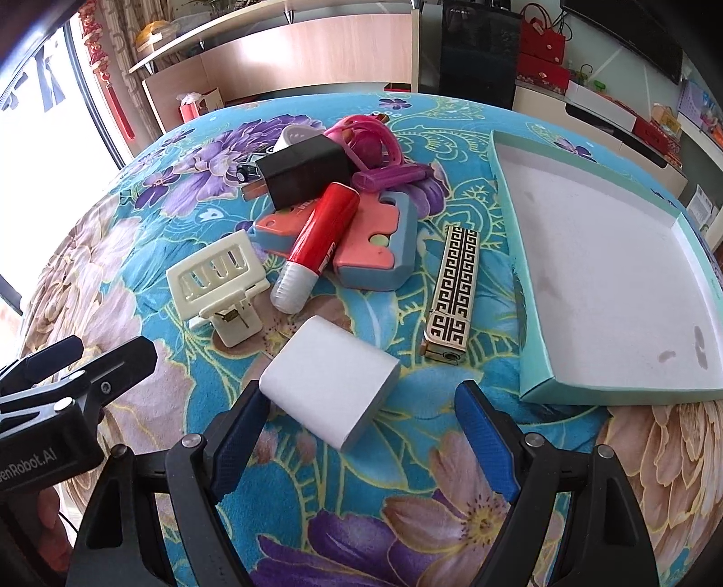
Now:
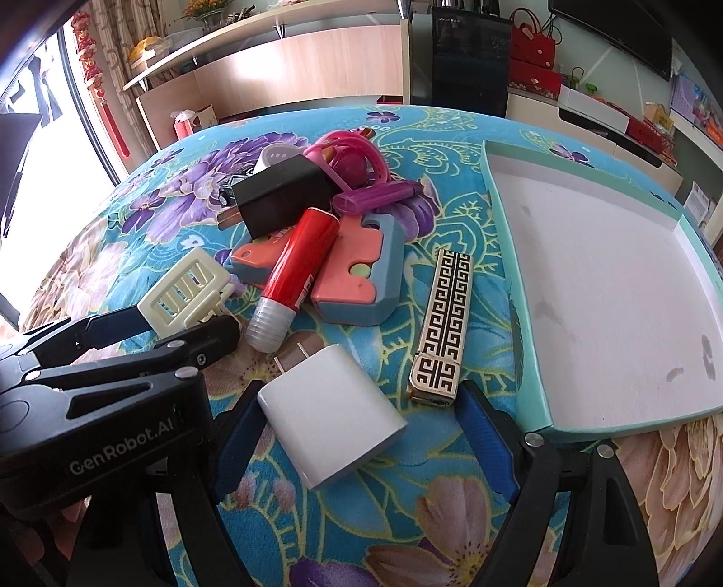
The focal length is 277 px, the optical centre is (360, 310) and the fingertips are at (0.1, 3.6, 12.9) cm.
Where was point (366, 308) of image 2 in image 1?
[385, 273]
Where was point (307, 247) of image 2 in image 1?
[331, 217]
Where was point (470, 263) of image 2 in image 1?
[477, 239]
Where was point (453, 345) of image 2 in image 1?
[463, 305]
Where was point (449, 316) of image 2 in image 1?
[458, 281]
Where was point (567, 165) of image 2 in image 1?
[571, 158]
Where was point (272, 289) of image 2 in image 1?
[297, 254]
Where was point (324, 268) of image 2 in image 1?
[345, 237]
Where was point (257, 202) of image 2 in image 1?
[281, 176]
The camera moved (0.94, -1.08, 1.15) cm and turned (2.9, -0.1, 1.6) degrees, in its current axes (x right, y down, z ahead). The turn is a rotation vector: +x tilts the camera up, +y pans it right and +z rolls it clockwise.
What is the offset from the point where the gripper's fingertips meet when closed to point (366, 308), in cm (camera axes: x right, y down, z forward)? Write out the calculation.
In image 1: (385, 273)
Lens distortion: small
With the camera's turn undone = (385, 273) rotated by (-2.9, 0.1, -1.6) degrees = (385, 286)
Disparity in y = 286 - 308 = -22 px
Pixels from centre = 286 - 310 = -24 px
Depth = (focal length * move down - pixels from centre * move ahead) / disparity = (277 * (-1.08) - (-24) * 1.15) / (-22) = (-299.16 - (-27.6)) / (-22) = -271.56 / (-22) = 12.3 cm
Right of the camera = (x - centre x) * depth / focal length = (366 - 360) * 12.3 / 277 = 0.3 cm
Down from the camera = (y - centre y) * depth / focal length = (308 - 310) * 12.3 / 277 = -0.1 cm
Offset = (right, down, depth) - fingertips = (0.3, -0.1, 12.3) - (0.1, 3.6, 12.9) = (0.2, -3.7, -0.6) cm
Between the fingers? no
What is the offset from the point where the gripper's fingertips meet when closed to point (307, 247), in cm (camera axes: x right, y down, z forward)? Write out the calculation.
In image 1: (331, 217)
Lens distortion: small
With the camera's turn undone = (331, 217) rotated by (-2.9, 0.1, -1.6) degrees = (330, 233)
Disparity in x = 330 - 307 = 23 px
Pixels from centre = 330 - 360 = -30 px
Depth = (focal length * move right - pixels from centre * move ahead) / disparity = (277 * 0.94 - (-30) * 1.15) / 23 = (260.38 - (-34.5)) / 23 = 294.88 / 23 = 12.8 cm
Right of the camera = (x - centre x) * depth / focal length = (307 - 360) * 12.8 / 277 = -2.4 cm
Down from the camera = (y - centre y) * depth / focal length = (247 - 310) * 12.8 / 277 = -2.9 cm
Offset = (right, down, depth) - fingertips = (-2.4, -2.9, 12.8) - (0.1, 3.6, 12.9) = (-2.5, -6.5, -0.1) cm
Between the fingers? no
